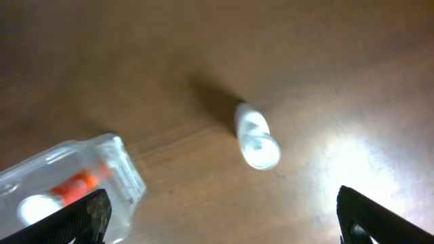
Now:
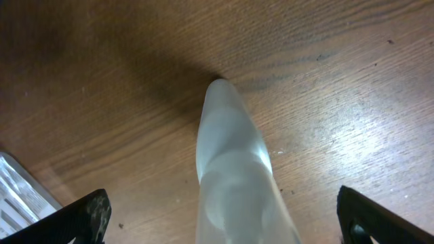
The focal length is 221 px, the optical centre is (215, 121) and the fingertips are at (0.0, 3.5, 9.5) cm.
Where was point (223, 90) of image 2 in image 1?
[245, 108]
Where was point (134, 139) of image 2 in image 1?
[191, 134]
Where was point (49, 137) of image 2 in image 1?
[142, 128]
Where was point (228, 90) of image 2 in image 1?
[249, 109]
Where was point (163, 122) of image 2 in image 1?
[211, 124]
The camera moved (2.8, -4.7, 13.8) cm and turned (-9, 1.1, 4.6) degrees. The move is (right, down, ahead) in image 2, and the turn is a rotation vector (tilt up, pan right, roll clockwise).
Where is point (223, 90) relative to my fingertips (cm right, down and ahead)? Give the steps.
Match in image 1: (245, 108)
Lens distortion: small
With the camera's turn undone = (245, 108) rotated by (9, -1.1, -4.6) degrees = (239, 70)
Parallax in y = 70 − 90 = -20 px
Pixels from centre = 70 − 121 = -51 px
Depth = (focal length × move down − pixels from centre × move ahead) ÷ parallax = (221 × (-4.7) − (-51) × 13.8) ÷ (-20) = (-1038.7 − (-703.8)) ÷ (-20) = -334.9 ÷ (-20) = 16.7 cm
Right of the camera = (x − centre x) × depth ÷ focal length = (223 − 215) × 16.7 ÷ 221 = 0.6 cm
Down from the camera = (y − centre y) × depth ÷ focal length = (90 − 121) × 16.7 ÷ 221 = -2.3 cm
Offset = (right, down, depth) − fingertips = (0.6, -2.3, 16.7) − (0.0, 3.5, 9.5) = (0.6, -5.8, 7.2) cm
Is that point where the fingertips would close? no
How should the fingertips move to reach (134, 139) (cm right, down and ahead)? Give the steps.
Match in image 1: (191, 134)
Lens distortion: small
With the camera's turn undone = (191, 134) rotated by (9, -1.1, -4.6) degrees = (186, 101)
Parallax in x = 186 − 134 = 52 px
Pixels from centre = 186 − 215 = -29 px
Depth = (focal length × move right − pixels from centre × move ahead) ÷ parallax = (221 × 2.8 − (-29) × 13.8) ÷ 52 = (618.8 − (-400.2)) ÷ 52 = 1019 ÷ 52 = 19.6 cm
Right of the camera = (x − centre x) × depth ÷ focal length = (134 − 215) × 19.6 ÷ 221 = -7.2 cm
Down from the camera = (y − centre y) × depth ÷ focal length = (139 − 121) × 19.6 ÷ 221 = 1.6 cm
Offset = (right, down, depth) − fingertips = (-7.2, 1.6, 19.6) − (0.0, 3.5, 9.5) = (-7.2, -1.9, 10.1) cm
Is that point where the fingertips would close? no
